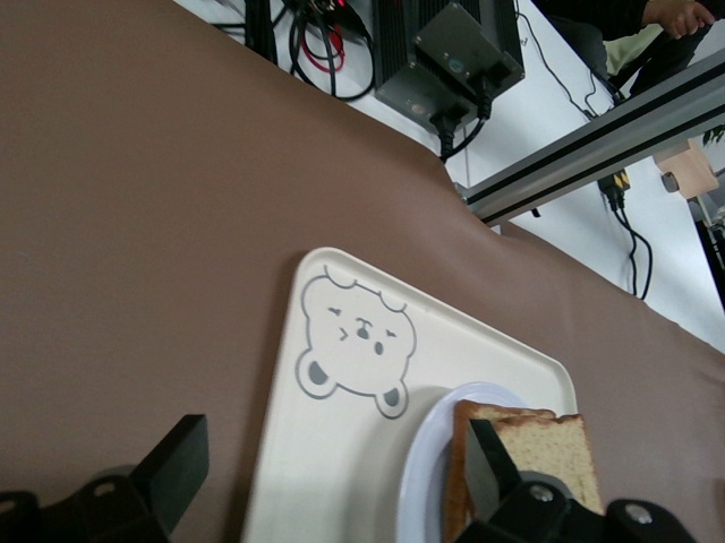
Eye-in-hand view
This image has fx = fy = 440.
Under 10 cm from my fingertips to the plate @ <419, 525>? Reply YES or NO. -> NO.
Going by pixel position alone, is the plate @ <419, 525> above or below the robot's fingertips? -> Below.
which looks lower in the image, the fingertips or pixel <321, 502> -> Pixel <321, 502>.
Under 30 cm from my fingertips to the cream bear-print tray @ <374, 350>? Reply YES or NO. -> YES.
